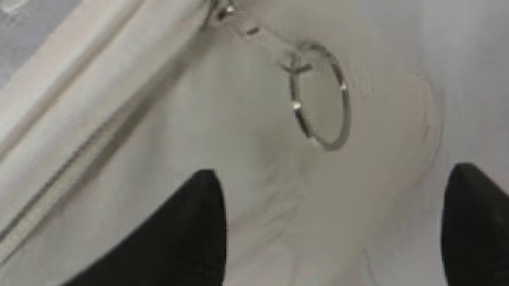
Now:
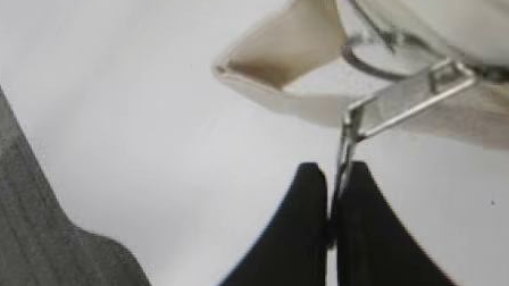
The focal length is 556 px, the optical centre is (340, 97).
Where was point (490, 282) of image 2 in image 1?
out of view
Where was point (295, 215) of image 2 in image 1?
on the gripper
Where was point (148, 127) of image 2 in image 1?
out of view
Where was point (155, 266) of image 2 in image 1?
out of view
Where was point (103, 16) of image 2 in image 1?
out of view
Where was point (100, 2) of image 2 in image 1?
out of view
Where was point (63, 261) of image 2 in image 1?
out of view
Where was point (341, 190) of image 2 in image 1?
on the gripper
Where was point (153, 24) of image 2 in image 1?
out of view
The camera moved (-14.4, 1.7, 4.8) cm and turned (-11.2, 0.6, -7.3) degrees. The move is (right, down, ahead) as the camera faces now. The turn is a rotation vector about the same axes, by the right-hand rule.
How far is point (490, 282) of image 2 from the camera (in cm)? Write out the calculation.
In image 1: out of view, so can't triangulate
Estimated depth ≈ 18.0 cm
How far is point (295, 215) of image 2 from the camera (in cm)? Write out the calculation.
In image 1: it moves with the camera, so can't triangulate
Estimated depth ≈ 9.6 cm
